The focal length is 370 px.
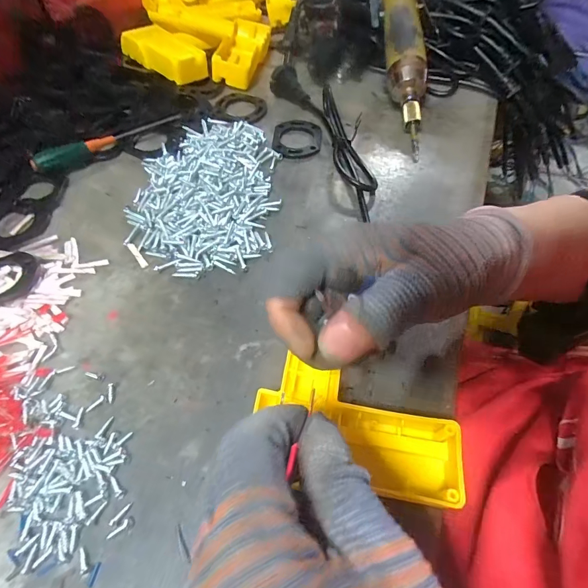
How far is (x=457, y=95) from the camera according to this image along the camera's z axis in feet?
1.380

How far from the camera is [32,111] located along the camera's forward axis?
0.398 metres

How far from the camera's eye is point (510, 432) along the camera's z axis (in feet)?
0.997

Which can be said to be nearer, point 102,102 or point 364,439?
point 364,439

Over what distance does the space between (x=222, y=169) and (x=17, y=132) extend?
0.771 ft

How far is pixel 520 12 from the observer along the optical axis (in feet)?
1.423

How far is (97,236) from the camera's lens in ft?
1.049

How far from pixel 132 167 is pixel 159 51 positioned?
0.141 metres

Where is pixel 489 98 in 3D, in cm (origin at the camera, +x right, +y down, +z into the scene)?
(22.1, -22.0, 41.9)

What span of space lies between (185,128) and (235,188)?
10.6 centimetres

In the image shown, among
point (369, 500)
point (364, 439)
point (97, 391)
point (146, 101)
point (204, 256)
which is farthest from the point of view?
point (146, 101)

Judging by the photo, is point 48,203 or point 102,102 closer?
point 48,203

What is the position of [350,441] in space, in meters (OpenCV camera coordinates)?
(0.034, 0.088, 0.222)

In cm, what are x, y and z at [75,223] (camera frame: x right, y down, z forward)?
(-19.3, -6.2, 32.8)

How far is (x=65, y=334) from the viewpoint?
0.890 ft

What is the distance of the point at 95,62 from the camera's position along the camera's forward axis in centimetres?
42.0

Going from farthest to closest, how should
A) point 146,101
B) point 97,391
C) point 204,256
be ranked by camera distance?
point 146,101, point 204,256, point 97,391

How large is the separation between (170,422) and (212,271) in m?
0.118

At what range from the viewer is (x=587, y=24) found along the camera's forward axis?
28.67 inches

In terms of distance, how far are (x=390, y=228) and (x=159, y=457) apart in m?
0.189

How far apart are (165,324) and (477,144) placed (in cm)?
34.4

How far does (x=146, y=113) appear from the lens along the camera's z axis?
1.306 feet
